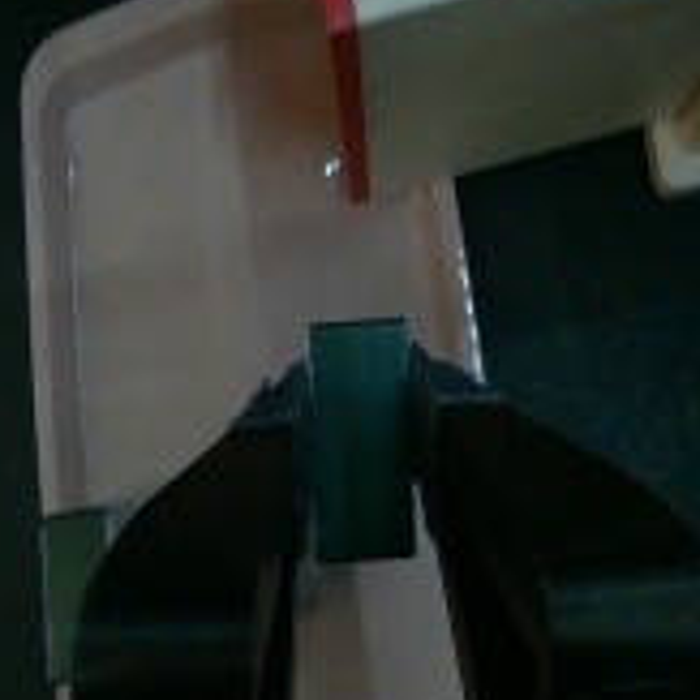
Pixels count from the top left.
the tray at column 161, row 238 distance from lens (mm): 245
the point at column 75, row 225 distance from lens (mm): 249
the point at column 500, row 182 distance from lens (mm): 240
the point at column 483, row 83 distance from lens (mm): 176
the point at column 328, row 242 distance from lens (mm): 240
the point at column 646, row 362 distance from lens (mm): 229
